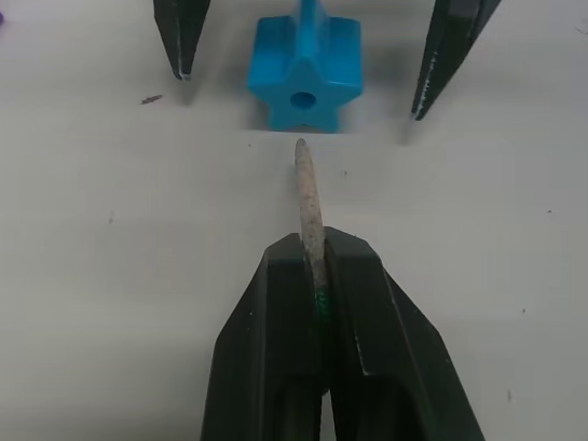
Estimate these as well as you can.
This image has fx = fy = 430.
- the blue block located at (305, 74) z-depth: 11.4 centimetres.
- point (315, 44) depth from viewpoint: 11.3 centimetres.
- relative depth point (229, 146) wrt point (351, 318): 6.7 centimetres.
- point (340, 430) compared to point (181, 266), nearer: Point (340, 430).
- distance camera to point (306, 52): 11.1 centimetres.
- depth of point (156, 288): 11.0 centimetres.
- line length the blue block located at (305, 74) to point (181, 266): 6.2 centimetres.
